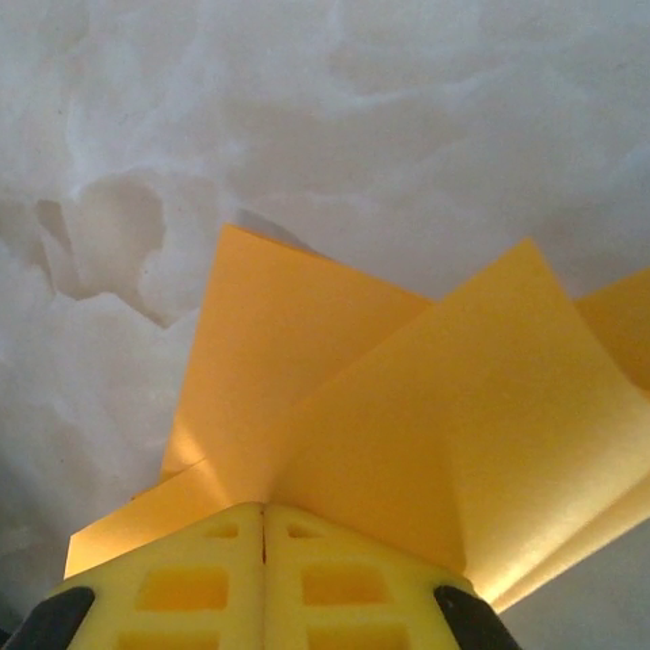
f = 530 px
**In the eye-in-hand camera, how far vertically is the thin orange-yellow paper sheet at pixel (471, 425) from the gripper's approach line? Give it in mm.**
30 up

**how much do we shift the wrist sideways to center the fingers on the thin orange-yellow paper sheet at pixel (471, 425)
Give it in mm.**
27 to the right

